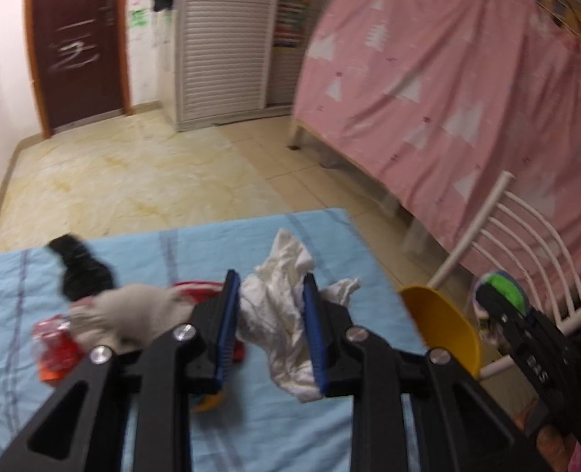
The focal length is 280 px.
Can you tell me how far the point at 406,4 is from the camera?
0.972 meters

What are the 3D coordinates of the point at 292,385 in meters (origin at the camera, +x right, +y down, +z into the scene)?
(0.002, 0.059, 0.099)

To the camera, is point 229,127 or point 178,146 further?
point 229,127

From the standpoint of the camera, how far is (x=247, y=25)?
1.596 metres

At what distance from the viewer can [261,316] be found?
10.1cm

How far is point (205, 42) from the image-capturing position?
60.08 inches

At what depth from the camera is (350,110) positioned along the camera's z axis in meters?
1.445

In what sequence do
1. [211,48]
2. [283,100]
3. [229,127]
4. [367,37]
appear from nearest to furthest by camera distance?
1. [367,37]
2. [211,48]
3. [229,127]
4. [283,100]

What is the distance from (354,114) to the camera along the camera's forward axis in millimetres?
1437

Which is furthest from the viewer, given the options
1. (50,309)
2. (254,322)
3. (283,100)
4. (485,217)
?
(283,100)

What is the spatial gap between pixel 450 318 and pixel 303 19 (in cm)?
241.0

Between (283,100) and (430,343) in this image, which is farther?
(283,100)

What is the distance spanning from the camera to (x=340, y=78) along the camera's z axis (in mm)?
1417

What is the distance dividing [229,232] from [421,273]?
4.285 ft

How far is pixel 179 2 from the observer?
3.939 ft

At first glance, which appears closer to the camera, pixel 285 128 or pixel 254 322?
pixel 254 322

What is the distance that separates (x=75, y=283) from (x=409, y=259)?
148.4 centimetres

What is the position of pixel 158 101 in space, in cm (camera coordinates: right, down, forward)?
(-121.2, -123.4, 214.7)

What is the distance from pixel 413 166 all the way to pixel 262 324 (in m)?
1.378

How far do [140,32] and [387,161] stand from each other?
2157 mm

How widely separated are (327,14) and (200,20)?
847 millimetres

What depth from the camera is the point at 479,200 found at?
1048 mm

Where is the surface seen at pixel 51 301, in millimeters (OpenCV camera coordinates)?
(-258, 78, 215)
